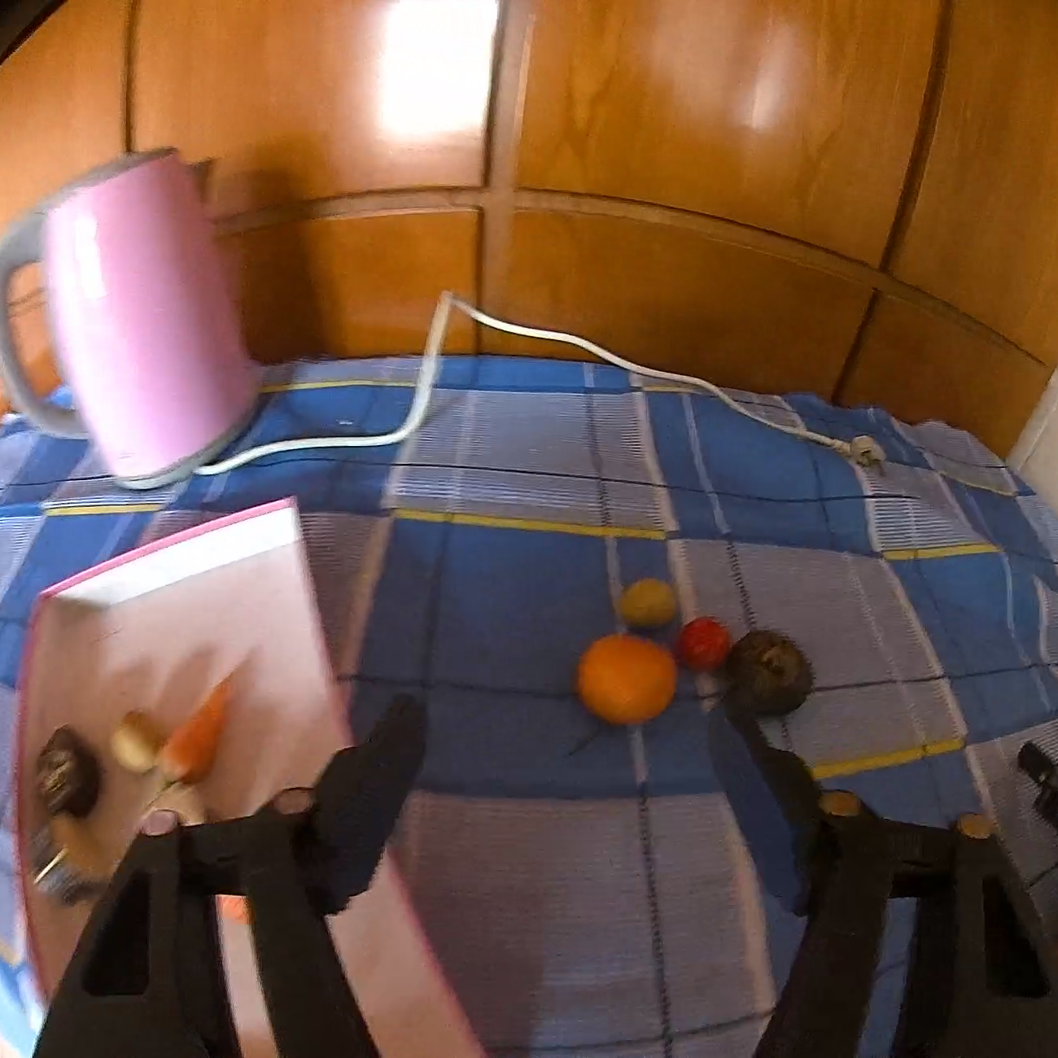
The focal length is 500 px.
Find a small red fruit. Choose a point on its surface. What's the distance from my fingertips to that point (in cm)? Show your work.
Where the fingertips would meet: at (563, 697), depth ≈ 13.1 cm
Small red fruit: at (701, 640), depth ≈ 22.8 cm
Ahead = object depth − fingertip depth = 22.8 − 13.1 = 9.7 cm
Right of the fingertips ≈ 6.5 cm
Down from the fingertips ≈ 0.0 cm
Total distance = √(ahead² + right² + down²) = √(9.7² + 6.5² + 0.0²) = 11.7 cm
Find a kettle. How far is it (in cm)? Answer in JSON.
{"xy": [159, 373], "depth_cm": 23.0}
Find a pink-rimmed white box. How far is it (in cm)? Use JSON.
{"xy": [213, 601], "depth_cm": 21.7}
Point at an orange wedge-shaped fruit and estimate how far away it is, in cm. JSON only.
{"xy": [186, 754], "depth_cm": 14.9}
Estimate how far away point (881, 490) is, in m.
0.327
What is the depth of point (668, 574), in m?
0.279
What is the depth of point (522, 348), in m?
0.423
